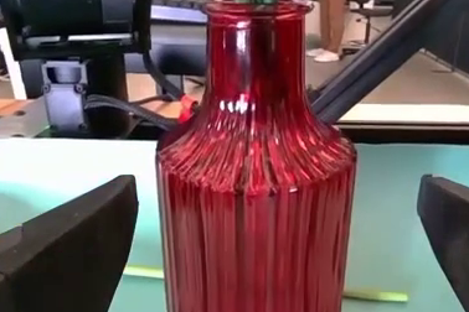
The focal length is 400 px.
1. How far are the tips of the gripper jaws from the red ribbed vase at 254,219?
Roughly 1.5 cm
